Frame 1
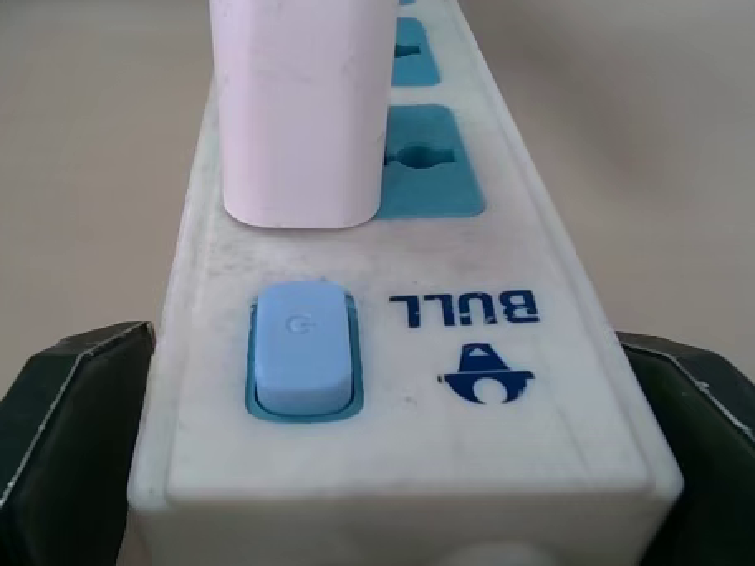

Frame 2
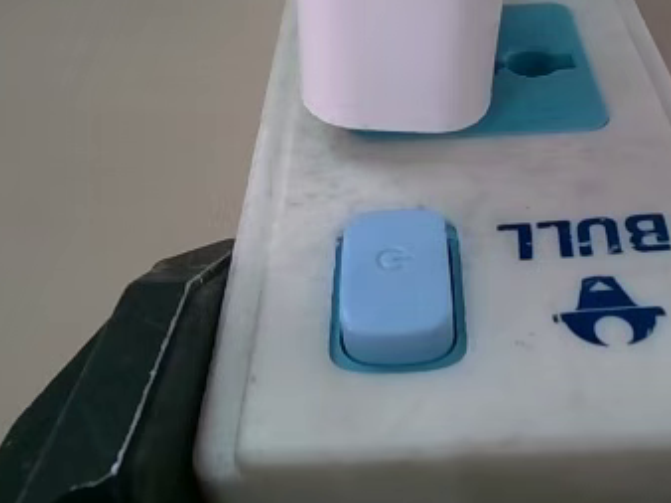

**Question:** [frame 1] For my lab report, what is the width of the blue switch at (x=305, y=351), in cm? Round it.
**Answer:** 1 centimeter

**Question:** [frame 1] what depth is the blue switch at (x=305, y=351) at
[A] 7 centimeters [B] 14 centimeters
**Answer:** A

